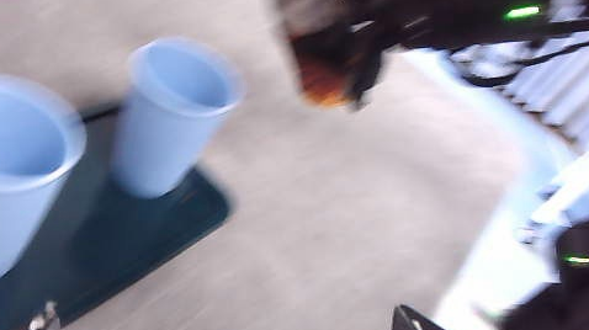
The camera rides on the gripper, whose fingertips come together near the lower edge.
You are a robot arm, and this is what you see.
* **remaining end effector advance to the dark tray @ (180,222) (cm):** 34
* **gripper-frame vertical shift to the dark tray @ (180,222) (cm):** down 13
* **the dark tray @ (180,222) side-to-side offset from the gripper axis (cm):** left 4
